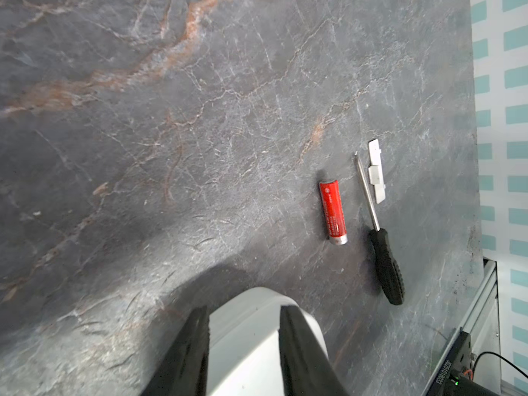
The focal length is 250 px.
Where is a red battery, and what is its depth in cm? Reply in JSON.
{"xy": [329, 187], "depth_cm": 18.9}
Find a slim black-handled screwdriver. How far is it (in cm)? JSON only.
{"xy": [387, 266], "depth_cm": 23.9}
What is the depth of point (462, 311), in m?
0.406
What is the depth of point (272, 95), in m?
0.170
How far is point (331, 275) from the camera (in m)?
0.210
